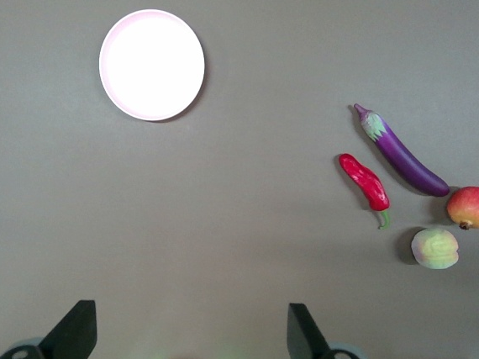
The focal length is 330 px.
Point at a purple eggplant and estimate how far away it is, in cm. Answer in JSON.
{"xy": [418, 176], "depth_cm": 61.4}
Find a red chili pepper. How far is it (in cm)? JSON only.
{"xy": [362, 176], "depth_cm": 62.0}
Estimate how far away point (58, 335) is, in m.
0.118
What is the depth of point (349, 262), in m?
0.681
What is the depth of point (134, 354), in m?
0.732
